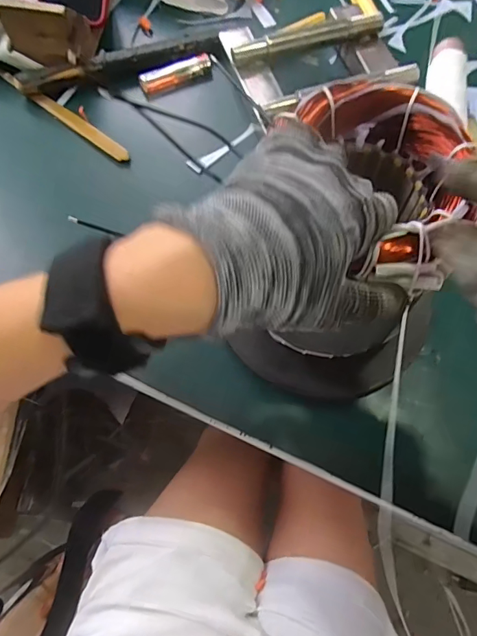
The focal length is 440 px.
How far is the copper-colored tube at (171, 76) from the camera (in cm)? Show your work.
Edges: (140, 88), (212, 64)
True size ≈ 8.9 cm
Apparent size = √((212 − 140)² + (88 − 64)²) = 76 px
Distance from the camera = focal length × true size ÷ apparent size = 440 × 8.9 ÷ 76 = 51.5 cm
